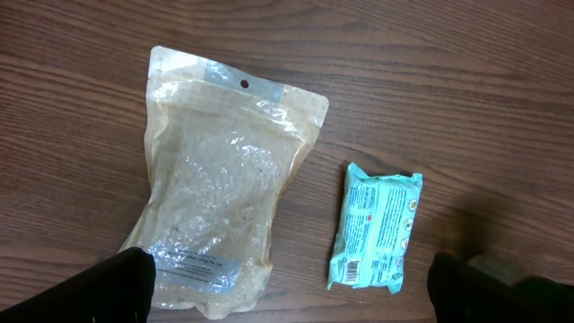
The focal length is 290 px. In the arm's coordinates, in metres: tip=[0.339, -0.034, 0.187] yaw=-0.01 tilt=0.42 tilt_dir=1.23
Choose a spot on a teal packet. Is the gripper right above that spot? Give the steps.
Teal packet: pixel (381, 196)
Where the gripper would land: (260, 190)
Gap right in the picture ≈ 0.115 m
Gap up in the picture ≈ -0.008 m
Picture right, in the arm's axes = (cos(yaw), sin(yaw)) = (cos(-0.01), sin(-0.01)) = (1.000, -0.010)
Picture up, in the arm's axes = (-sin(yaw), cos(yaw)) = (0.010, 1.000)
Move = gap right × picture right + gap up × picture up = 0.115 × (1.000, -0.010) + (-0.008) × (0.010, 1.000) = (0.115, -0.009) m
Target = tip + move = (0.339, -0.034) + (0.115, -0.009) = (0.454, -0.043) m
Length of the move = √(0.115² + (-0.009)²) = 0.115 m
Lined up (within 0.02 m)? 0.115 ≥ 0.02, so no
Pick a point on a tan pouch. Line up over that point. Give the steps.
Tan pouch: pixel (236, 122)
Where the gripper would land: (260, 190)
Gap right in the picture ≈ -0.021 m
Gap up in the picture ≈ 0.059 m
Picture right, in the arm's axes = (cos(yaw), sin(yaw)) = (cos(-0.01), sin(-0.01)) = (1.000, -0.010)
Picture up, in the arm's axes = (-sin(yaw), cos(yaw)) = (0.010, 1.000)
Move = gap right × picture right + gap up × picture up = -0.021 × (1.000, -0.010) + 0.059 × (0.010, 1.000) = (-0.020, 0.059) m
Target = tip + move = (0.339, -0.034) + (-0.020, 0.059) = (0.319, 0.025) m
Length of the move = √((-0.020)² + 0.059²) = 0.062 m
Lined up before moving (within 0.02 m)? 0.062 ≥ 0.02, so no
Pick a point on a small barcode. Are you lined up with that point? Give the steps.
Small barcode: pixel (352, 270)
Where the gripper would land: (260, 190)
Gap right in the picture ≈ 0.092 m
Gap up in the picture ≈ -0.083 m
Picture right, in the arm's axes = (cos(yaw), sin(yaw)) = (cos(-0.01), sin(-0.01)) = (1.000, -0.010)
Picture up, in the arm's axes = (-sin(yaw), cos(yaw)) = (0.010, 1.000)
Move = gap right × picture right + gap up × picture up = 0.092 × (1.000, -0.010) + (-0.083) × (0.010, 1.000) = (0.091, -0.084) m
Target = tip + move = (0.339, -0.034) + (0.091, -0.084) = (0.430, -0.118) m
Length of the move = √(0.091² + (-0.084)²) = 0.124 m
Lined up (within 0.02 m)? 0.124 ≥ 0.02, so no
